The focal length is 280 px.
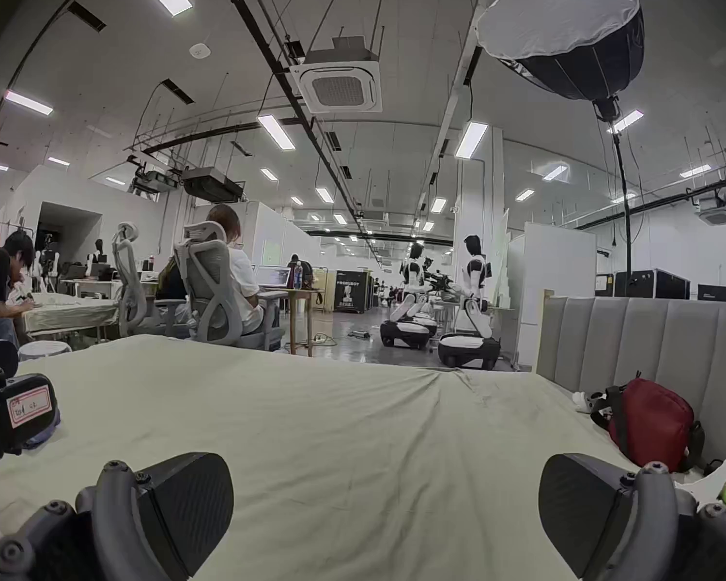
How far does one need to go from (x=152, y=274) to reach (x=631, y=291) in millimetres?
3748

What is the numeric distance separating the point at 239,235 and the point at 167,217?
7.00m

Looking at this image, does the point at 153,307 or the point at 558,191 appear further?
the point at 558,191

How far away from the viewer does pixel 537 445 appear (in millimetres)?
439

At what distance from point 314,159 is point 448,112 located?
3879 millimetres

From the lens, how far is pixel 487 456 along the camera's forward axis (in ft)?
1.38

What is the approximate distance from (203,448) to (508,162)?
7.70 meters

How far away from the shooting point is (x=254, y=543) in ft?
0.67

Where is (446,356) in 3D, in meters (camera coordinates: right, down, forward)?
(0.928, 0.735, 2.917)

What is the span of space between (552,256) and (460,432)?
3.02 meters

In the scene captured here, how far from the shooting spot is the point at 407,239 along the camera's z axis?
24.987ft

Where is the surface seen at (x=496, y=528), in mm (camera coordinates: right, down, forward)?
(167, 305, 234)

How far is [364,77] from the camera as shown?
263.6 cm

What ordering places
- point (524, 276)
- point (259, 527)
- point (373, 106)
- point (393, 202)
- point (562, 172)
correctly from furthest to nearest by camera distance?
point (393, 202)
point (562, 172)
point (373, 106)
point (524, 276)
point (259, 527)

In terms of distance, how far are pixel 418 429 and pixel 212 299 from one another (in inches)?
49.10

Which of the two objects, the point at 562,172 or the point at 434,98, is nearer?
the point at 434,98

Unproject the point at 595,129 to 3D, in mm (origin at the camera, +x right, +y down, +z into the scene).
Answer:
(4897, -3749, 3914)

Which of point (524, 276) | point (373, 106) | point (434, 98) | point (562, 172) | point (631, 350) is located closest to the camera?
point (631, 350)

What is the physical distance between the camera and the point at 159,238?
6230mm

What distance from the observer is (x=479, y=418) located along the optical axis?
58.7 centimetres

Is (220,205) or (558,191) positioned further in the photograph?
(558,191)

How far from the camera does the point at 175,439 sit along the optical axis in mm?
383

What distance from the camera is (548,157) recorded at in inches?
224.51
